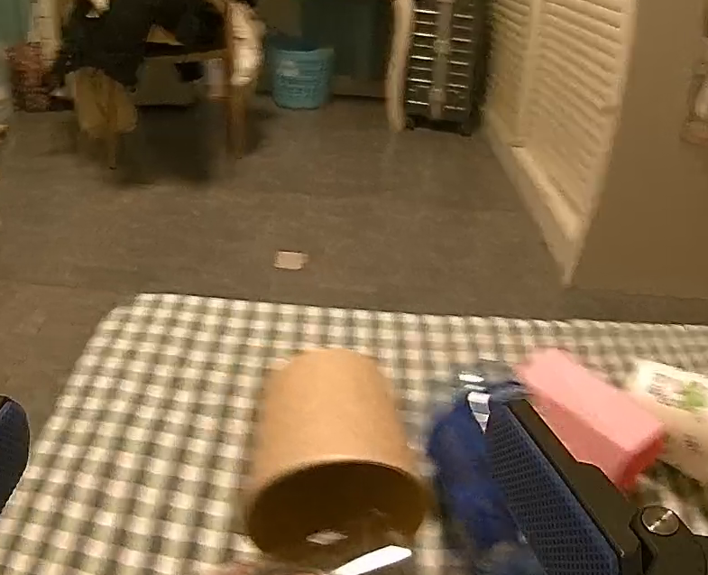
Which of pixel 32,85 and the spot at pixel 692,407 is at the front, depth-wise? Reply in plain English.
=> It's the spot at pixel 692,407.
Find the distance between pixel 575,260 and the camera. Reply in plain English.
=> About 135 cm.
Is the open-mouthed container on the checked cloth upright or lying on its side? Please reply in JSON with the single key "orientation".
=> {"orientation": "lying on its side"}
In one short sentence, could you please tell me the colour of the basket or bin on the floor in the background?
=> It is light blue.
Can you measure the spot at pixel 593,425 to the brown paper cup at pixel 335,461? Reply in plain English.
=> Somewhere around 15 cm.
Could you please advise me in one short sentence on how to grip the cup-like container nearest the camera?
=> Grip it gently around its sides, as squeezing too hard could crush it if it's made of paper.
